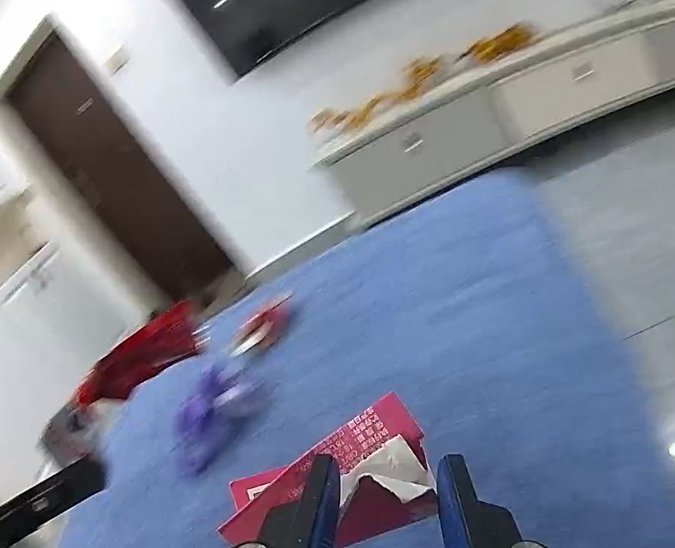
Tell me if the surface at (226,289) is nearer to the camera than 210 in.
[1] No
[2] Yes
[2] Yes
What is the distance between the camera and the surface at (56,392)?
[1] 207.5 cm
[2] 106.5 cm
[1] 207.5 cm
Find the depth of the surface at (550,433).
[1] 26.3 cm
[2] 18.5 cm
[2] 18.5 cm
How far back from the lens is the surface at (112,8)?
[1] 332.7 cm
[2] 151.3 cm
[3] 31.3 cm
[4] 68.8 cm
[2] 151.3 cm
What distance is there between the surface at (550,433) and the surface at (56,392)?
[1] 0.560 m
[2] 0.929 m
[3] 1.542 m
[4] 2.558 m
[4] 2.558 m
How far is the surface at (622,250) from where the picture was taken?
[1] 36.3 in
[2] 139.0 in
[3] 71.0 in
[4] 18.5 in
[1] 36.3 in
